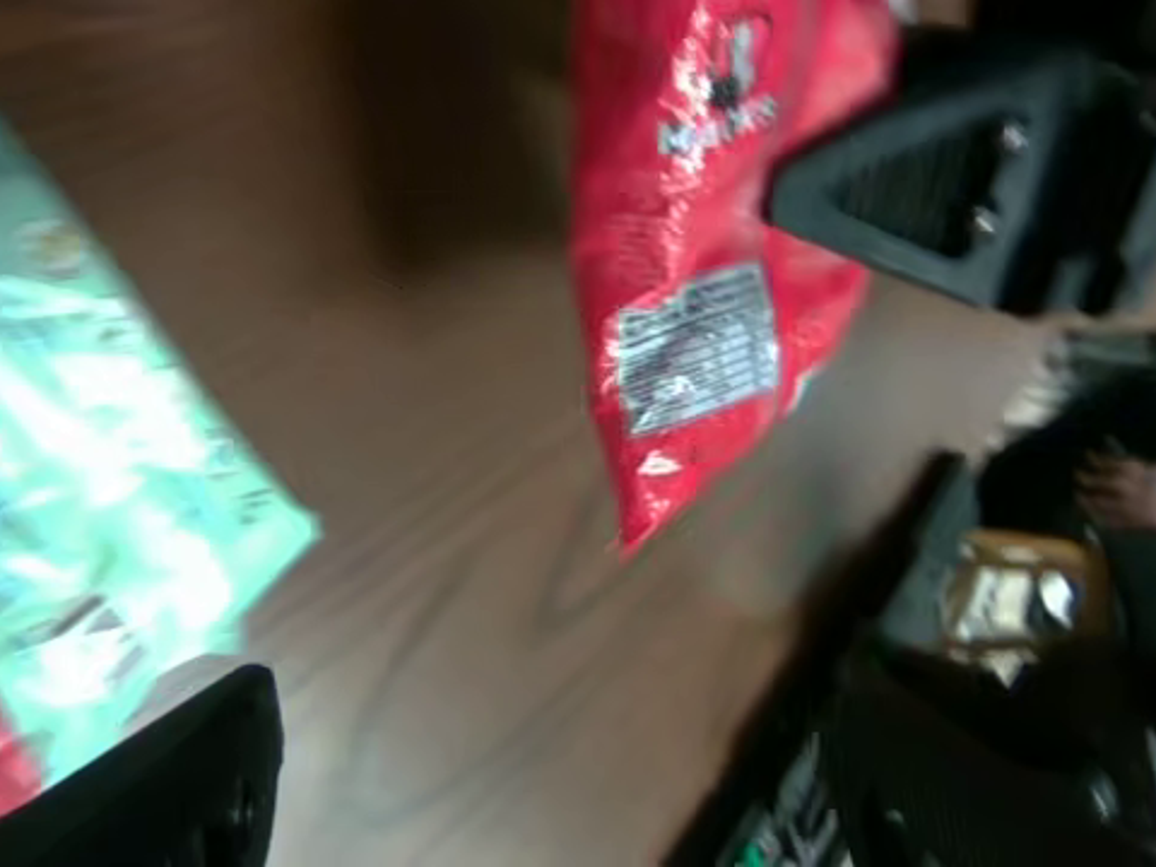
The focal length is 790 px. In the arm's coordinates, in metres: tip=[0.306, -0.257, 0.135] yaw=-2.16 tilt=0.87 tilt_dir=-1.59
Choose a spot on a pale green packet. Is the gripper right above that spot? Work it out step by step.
Pale green packet: at (20, 482)
Where the gripper would land: (161, 551)
Gap right in the picture ≈ -0.030 m
Gap up in the picture ≈ 0.018 m
Picture right, in the arm's axes = (cos(yaw), sin(yaw)) = (cos(-2.16), sin(-2.16)) = (-0.556, -0.831)
Picture up, in the arm's axes = (-sin(yaw), cos(yaw)) = (0.831, -0.556)
Move = gap right * picture right + gap up * picture up = -0.030 * (-0.556, -0.831) + 0.018 * (0.831, -0.556) = (0.032, 0.015) m
Target = tip + move = (0.306, -0.257) + (0.032, 0.015) = (0.338, -0.242) m
Length of the move = sqrt(0.032^2 + 0.015^2) = 0.035 m
Lined up (within 0.02 m)? 0.035 >= 0.02, so no
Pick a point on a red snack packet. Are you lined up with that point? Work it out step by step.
Red snack packet: at (716, 80)
Where the gripper would land: (161, 551)
Gap right in the picture ≈ 0.064 m
Gap up in the picture ≈ 0.099 m
Picture right, in the arm's axes = (cos(yaw), sin(yaw)) = (cos(-2.16), sin(-2.16)) = (-0.556, -0.831)
Picture up, in the arm's axes = (-sin(yaw), cos(yaw)) = (0.831, -0.556)
Move = gap right * picture right + gap up * picture up = 0.064 * (-0.556, -0.831) + 0.099 * (0.831, -0.556) = (0.047, -0.108) m
Target = tip + move = (0.306, -0.257) + (0.047, -0.108) = (0.353, -0.365) m
Length of the move = sqrt(0.047^2 + (-0.108)^2) = 0.118 m
Lined up (within 0.02 m)? 0.118 >= 0.02, so no
